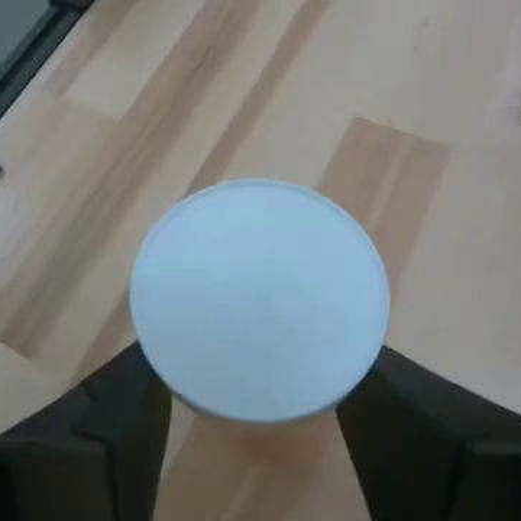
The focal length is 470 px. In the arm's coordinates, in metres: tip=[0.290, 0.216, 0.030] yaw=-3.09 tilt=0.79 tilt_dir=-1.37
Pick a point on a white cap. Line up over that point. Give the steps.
White cap: pixel (261, 282)
Where the gripper would land: (252, 342)
Error right in the image: about 0.004 m
Error up in the image: about 0.001 m
Image right, in the arm's axes = (cos(yaw), sin(yaw)) = (cos(-3.09), sin(-3.09)) = (-0.999, -0.052)
Image up, in the arm's axes = (-sin(yaw), cos(yaw)) = (0.052, -0.999)
Move = error right * image right + error up * image up = 0.004 * (-0.999, -0.052) + 0.001 * (0.052, -0.999) = (-0.004, -0.001) m
New position = tip + move = (0.290, 0.216) + (-0.004, -0.001) = (0.286, 0.215) m
Length of the move = sqrt((-0.004)^2 + (-0.001)^2) = 0.004 m
Already lined up (within 0.02 m)? 0.004 < 0.02, so yes
